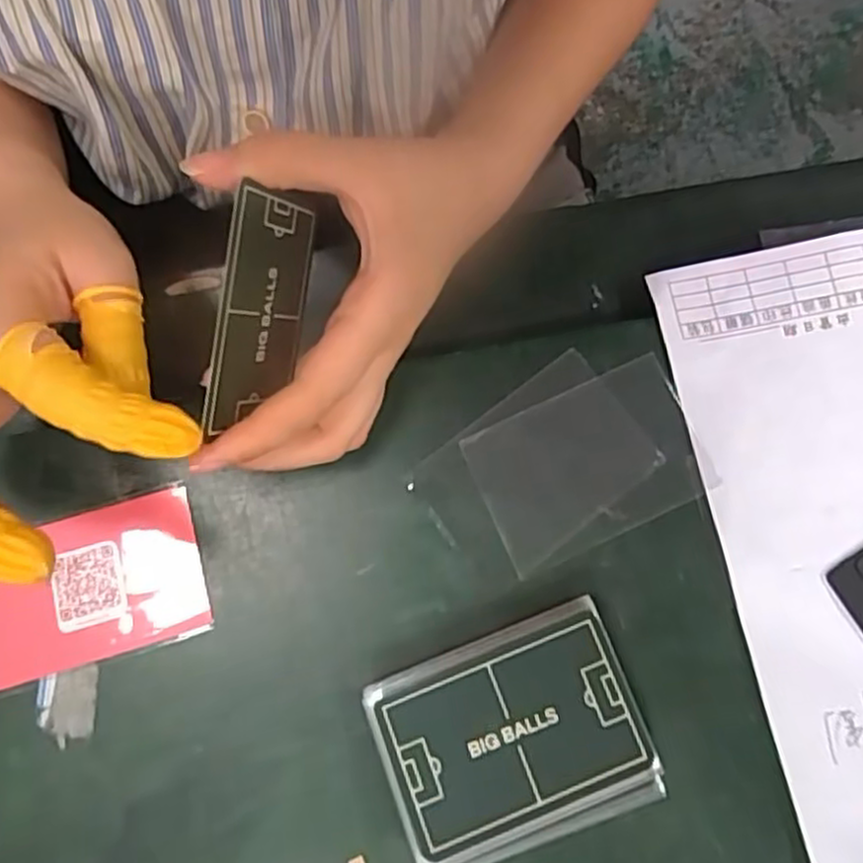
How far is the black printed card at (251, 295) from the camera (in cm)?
25.0
